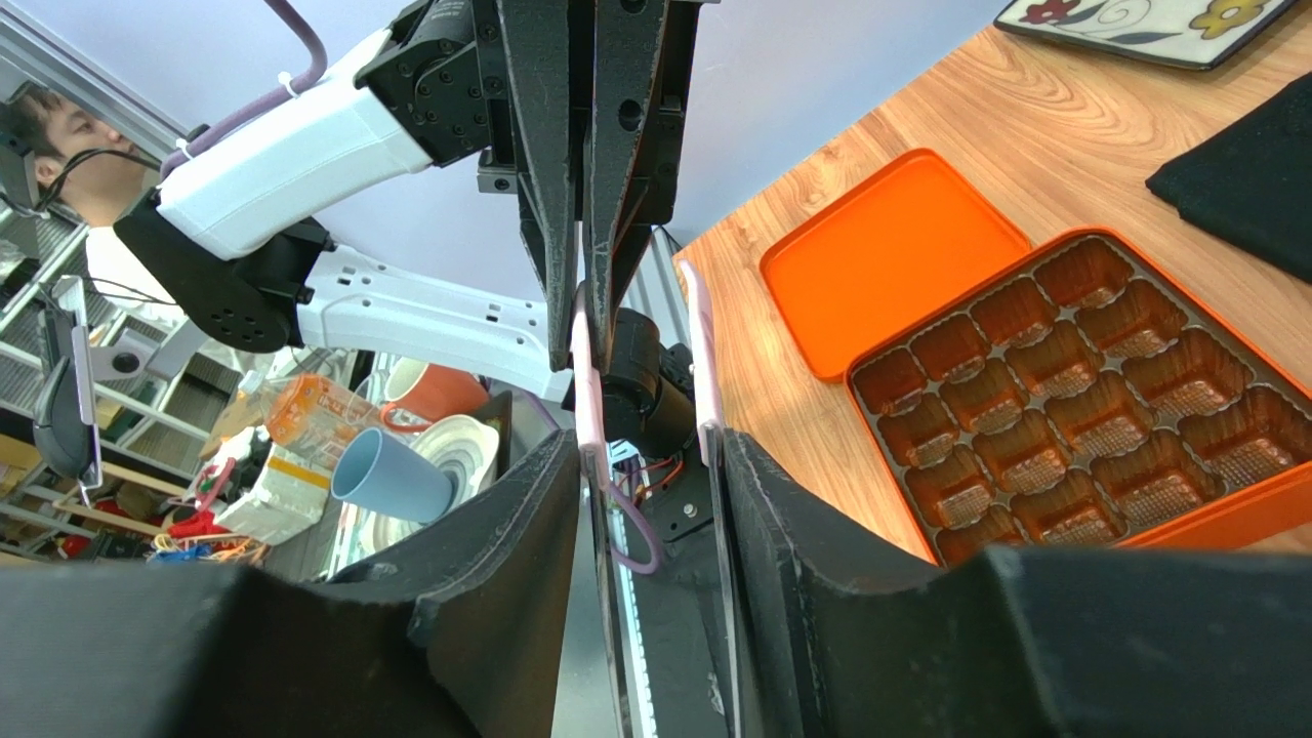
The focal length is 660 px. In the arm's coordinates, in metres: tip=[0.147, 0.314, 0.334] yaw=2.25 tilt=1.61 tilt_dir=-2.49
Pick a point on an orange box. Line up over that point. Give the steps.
Orange box: at (1231, 515)
Spot straight below the gripper: (1004, 733)
Gap right in the image ≈ 0.131 m
Gap up in the image ≈ 0.063 m
Image right, in the arm's axes = (cos(yaw), sin(yaw)) = (cos(2.25), sin(2.25)) = (-0.628, 0.778)
Image up, in the arm's axes = (-sin(yaw), cos(yaw)) = (-0.778, -0.628)
Move = gap right · image right + gap up · image up = 0.131 · (-0.628, 0.778) + 0.063 · (-0.778, -0.628) = (-0.131, 0.062) m
New position = tip + move = (0.147, 0.314) + (-0.131, 0.062) = (0.016, 0.376) m
Distance to move = √((-0.131)² + 0.062²) = 0.145 m
Lined up before moving (within 0.02 m)? 0.145 ≥ 0.02, so no
